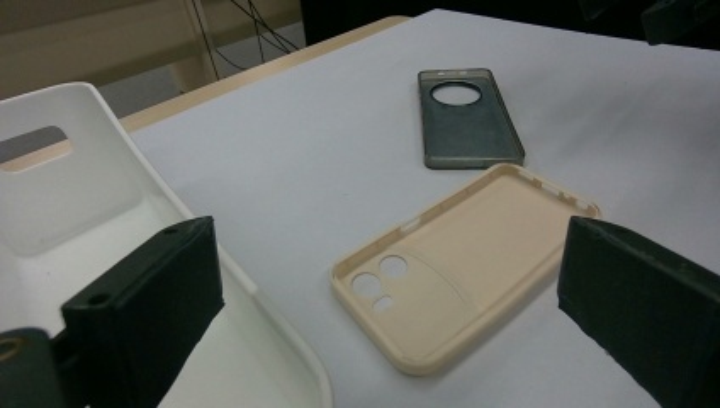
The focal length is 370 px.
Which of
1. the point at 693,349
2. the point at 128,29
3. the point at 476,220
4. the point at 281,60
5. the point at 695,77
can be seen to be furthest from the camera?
the point at 128,29

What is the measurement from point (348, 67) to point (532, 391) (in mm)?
411

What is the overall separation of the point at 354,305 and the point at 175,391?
9.4 cm

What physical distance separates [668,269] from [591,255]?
17mm

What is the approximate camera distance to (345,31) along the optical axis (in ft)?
4.998

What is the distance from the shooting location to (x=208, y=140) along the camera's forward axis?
353 millimetres

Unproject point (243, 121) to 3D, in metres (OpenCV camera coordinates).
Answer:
(-0.117, -0.084, 0.377)

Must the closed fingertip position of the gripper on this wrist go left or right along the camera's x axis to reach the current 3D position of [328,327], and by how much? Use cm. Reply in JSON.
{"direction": "left", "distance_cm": 2.6}

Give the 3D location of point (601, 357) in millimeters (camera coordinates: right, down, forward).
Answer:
(115, 72, 171)

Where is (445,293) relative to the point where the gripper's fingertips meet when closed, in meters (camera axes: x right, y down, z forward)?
(0.038, 0.043, 0.091)

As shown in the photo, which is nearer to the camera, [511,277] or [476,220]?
[511,277]

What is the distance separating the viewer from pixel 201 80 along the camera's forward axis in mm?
1779

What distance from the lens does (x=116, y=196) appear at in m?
0.267

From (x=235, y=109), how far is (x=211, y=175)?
123 millimetres

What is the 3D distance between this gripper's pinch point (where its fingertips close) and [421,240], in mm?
126

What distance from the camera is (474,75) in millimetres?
409

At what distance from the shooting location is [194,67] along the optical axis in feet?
5.732

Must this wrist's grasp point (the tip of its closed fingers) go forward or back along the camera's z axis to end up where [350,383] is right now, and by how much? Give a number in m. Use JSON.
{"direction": "forward", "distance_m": 0.057}

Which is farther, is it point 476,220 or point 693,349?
point 476,220

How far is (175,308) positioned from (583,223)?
0.296ft

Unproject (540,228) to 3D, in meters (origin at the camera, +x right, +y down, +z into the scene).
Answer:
(0.117, 0.016, 0.234)

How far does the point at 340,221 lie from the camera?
9.99 inches

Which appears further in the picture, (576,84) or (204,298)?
(576,84)

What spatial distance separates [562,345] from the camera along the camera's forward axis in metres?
0.177

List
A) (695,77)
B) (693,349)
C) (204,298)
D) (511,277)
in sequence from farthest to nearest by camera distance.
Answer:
(695,77), (511,277), (204,298), (693,349)

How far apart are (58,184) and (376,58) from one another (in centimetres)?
37.6

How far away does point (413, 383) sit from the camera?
0.550 ft
